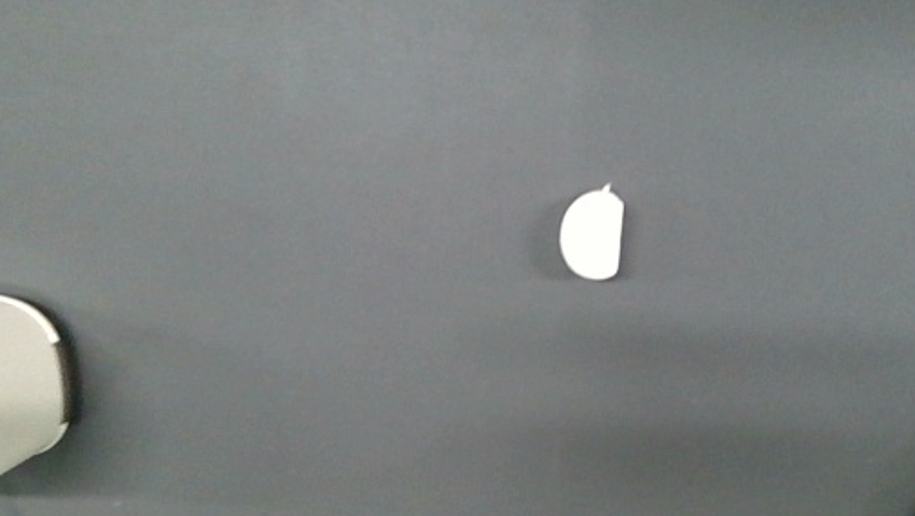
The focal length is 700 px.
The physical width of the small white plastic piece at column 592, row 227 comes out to 4.3 centimetres.
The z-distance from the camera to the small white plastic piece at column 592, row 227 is 51.1 centimetres.
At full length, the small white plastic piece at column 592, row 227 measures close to 6.4 centimetres.
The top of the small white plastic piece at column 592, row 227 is 2.5 centimetres above the tabletop.
